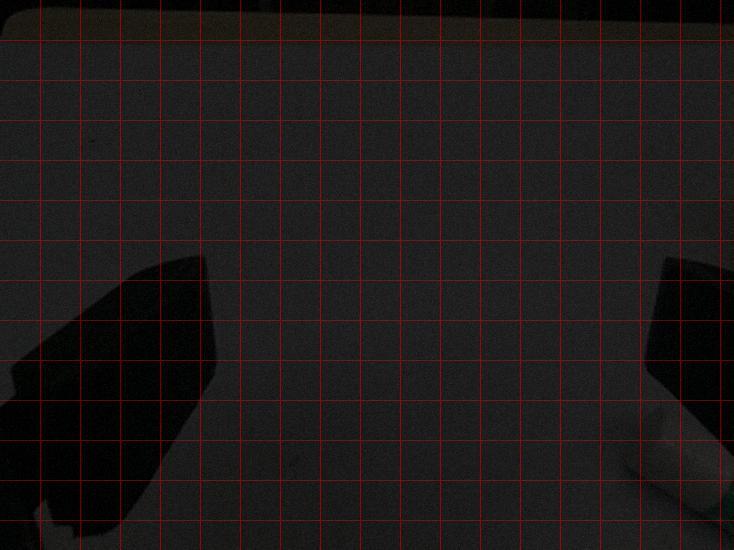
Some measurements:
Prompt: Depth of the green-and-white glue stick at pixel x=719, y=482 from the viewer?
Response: 0.160 m

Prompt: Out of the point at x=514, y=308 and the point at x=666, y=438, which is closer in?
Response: the point at x=666, y=438

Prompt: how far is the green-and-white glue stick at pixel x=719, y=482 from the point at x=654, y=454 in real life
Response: 0.021 m

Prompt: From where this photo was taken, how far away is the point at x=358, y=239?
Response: 0.244 m

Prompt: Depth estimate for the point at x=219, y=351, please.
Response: 0.197 m

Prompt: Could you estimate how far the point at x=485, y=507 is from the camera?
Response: 0.169 m

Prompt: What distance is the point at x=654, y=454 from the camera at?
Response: 0.168 m

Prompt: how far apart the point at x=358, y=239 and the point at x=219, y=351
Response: 0.085 m

